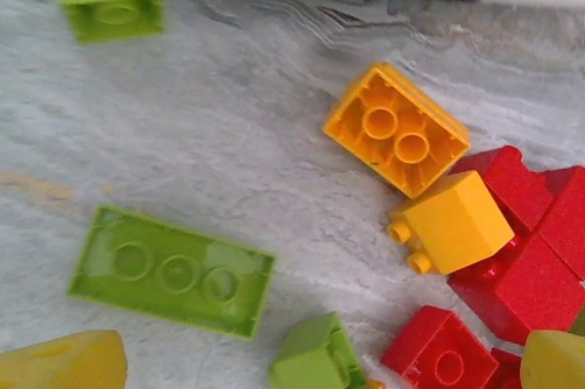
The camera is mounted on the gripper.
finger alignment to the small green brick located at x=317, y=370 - Left: 2 mm, then down: 47 mm.
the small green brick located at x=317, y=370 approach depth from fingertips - 39 mm.
